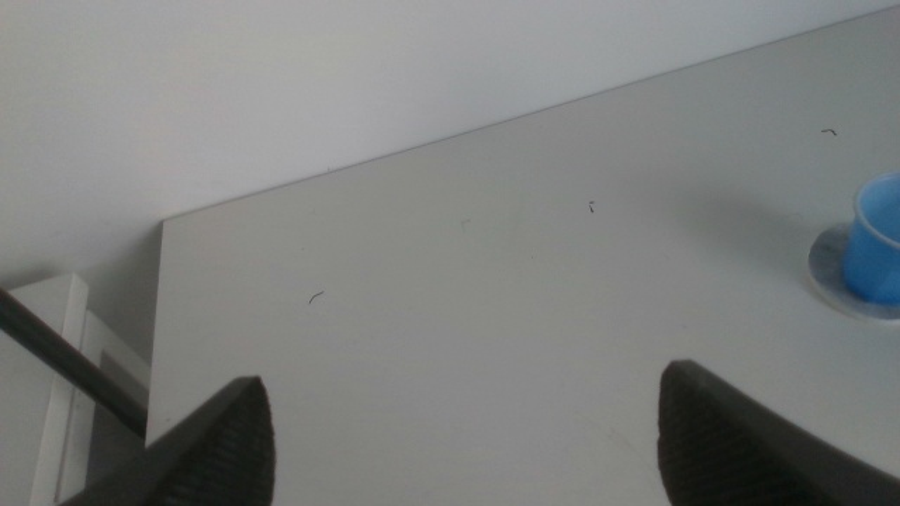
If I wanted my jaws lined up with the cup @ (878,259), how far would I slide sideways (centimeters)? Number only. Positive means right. 28.0
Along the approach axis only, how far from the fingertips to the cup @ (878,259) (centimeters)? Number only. 29.3
